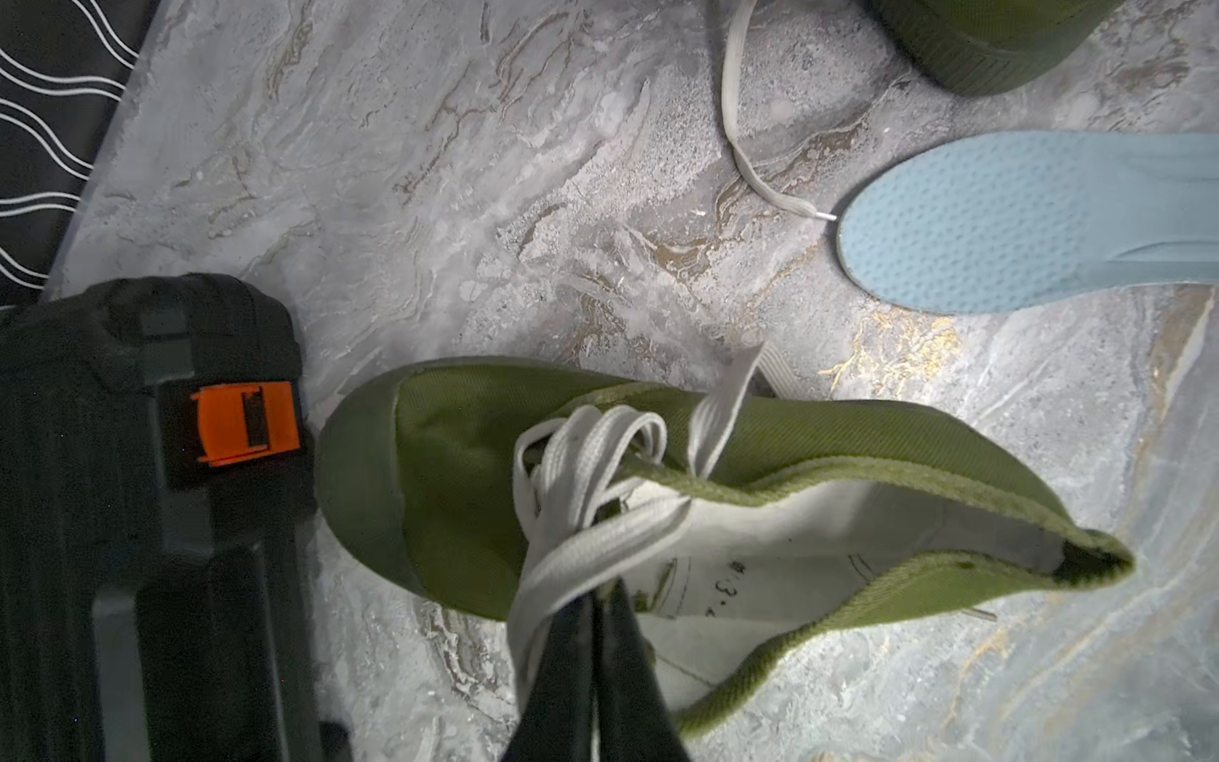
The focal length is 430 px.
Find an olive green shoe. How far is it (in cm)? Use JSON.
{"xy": [984, 46], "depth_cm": 18.7}
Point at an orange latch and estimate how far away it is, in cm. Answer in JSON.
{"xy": [247, 414], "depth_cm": 20.9}
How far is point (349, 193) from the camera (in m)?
0.260
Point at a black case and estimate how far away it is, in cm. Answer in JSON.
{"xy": [154, 649], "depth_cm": 19.1}
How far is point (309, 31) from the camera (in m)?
0.267
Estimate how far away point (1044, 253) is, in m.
0.210
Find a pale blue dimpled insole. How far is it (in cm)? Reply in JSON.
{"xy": [1009, 220], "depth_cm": 21.2}
